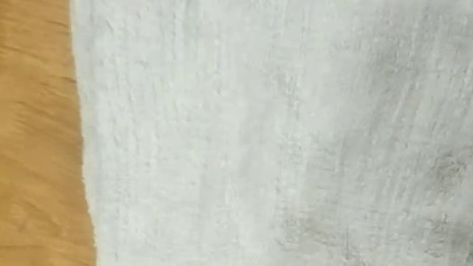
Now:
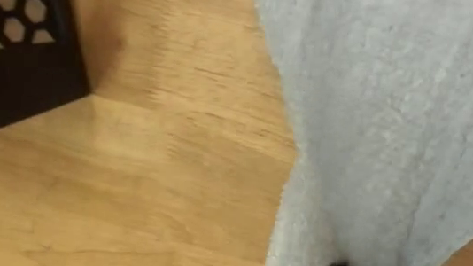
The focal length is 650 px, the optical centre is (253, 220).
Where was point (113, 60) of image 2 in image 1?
out of view
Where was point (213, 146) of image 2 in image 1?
[77, 120]
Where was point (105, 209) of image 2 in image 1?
out of view
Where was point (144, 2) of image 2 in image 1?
out of view
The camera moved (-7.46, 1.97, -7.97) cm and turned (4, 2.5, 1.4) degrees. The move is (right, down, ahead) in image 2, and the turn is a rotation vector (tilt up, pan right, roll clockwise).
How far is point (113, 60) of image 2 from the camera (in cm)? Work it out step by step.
In image 1: out of view, so can't triangulate
Estimated depth ≈ 37.7 cm
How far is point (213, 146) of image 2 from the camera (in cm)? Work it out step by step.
In image 1: (77, 120)
Lens distortion: small
Without the rotation = (77, 120) rotated by (-4, -2.5, -1.4) degrees = (46, 170)
Disparity in x = 46 − 213 = -167 px
Pixels from centre = 46 − 253 = -207 px
Depth = (focal length × move right − pixels from centre × move ahead) / disparity = (650 × (-7.46) − (-207) × (-7.97)) / (-167) = (-4849 − 1649.79) / (-167) = -6498.79 / (-167) = 38.9 cm
